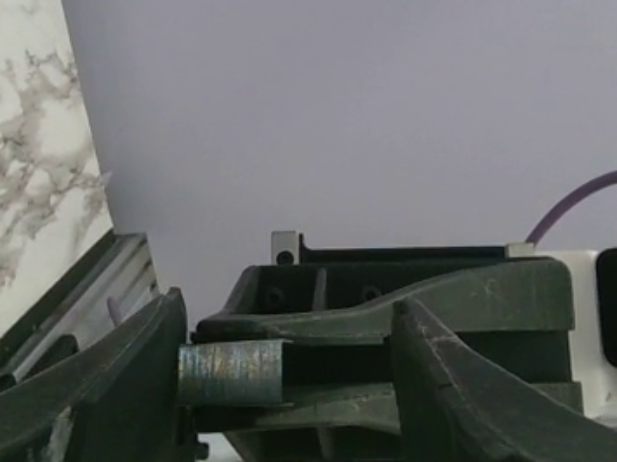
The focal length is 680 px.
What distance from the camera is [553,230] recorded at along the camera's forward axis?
0.75 metres

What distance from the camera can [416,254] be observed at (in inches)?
9.22

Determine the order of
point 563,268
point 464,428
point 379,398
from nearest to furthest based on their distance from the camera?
point 464,428 → point 379,398 → point 563,268

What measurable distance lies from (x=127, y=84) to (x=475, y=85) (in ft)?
1.21

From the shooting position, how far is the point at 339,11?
2.265ft

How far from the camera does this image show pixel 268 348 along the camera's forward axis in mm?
137

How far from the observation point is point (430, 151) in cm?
73.4

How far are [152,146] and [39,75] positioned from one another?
17.0 centimetres

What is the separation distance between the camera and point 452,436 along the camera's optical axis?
3.10 inches

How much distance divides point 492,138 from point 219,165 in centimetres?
30.0

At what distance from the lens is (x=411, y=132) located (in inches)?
28.66

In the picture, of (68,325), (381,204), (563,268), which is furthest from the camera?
(381,204)

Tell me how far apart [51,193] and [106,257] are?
135 millimetres

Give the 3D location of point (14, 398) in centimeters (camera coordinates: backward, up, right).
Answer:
(-8.7, -2.1, -3.8)

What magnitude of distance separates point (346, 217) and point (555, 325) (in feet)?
1.88

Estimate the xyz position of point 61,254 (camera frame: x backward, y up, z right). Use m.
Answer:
(-0.638, -0.022, -0.231)

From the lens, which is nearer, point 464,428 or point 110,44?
point 464,428

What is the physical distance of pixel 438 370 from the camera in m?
0.10

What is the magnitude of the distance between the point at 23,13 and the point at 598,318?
0.55 m

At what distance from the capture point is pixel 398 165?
0.74 meters

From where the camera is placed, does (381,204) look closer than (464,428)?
No

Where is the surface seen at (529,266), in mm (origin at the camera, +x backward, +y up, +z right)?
(-204, -11, 66)

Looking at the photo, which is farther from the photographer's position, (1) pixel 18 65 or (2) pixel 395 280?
(1) pixel 18 65
